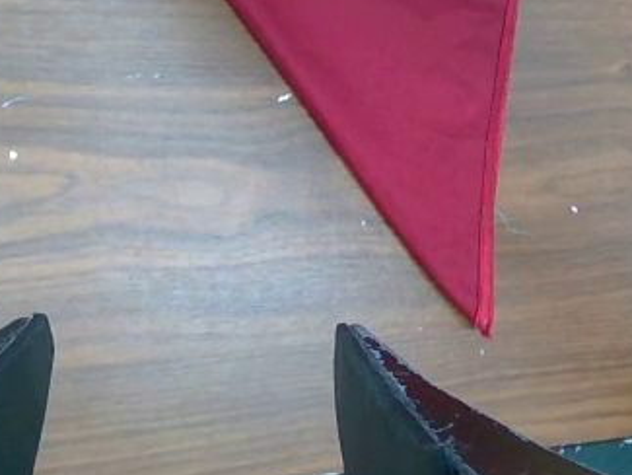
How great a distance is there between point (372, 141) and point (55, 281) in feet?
0.647

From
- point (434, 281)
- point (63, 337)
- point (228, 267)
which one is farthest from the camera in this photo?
point (434, 281)

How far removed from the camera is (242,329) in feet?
1.438

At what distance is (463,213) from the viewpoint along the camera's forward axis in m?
0.481

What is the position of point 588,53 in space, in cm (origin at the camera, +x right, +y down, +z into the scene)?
(17.4, -11.9, 50.3)

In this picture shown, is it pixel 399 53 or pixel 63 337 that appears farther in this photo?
pixel 399 53

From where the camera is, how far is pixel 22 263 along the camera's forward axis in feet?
1.263

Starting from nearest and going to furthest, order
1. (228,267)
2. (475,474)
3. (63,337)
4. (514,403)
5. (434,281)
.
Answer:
(475,474) → (63,337) → (228,267) → (434,281) → (514,403)

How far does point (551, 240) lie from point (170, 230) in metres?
0.253

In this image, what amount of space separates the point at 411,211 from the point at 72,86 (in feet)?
0.692

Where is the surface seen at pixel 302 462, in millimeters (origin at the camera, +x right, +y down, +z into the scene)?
(-9, 136, 466)

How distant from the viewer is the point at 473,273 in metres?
0.488

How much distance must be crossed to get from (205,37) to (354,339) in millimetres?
308

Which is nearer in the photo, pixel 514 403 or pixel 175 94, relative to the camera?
pixel 175 94

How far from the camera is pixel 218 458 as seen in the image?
444 millimetres

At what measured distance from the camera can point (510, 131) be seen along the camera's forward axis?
489mm

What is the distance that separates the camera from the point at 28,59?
37.1cm

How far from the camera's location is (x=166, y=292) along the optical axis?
41.8cm

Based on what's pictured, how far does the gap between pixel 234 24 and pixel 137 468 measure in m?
0.254

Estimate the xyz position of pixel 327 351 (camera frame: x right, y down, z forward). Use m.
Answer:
(0.006, 0.068, 0.462)

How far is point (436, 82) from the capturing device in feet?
1.515

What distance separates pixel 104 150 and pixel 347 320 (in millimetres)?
176
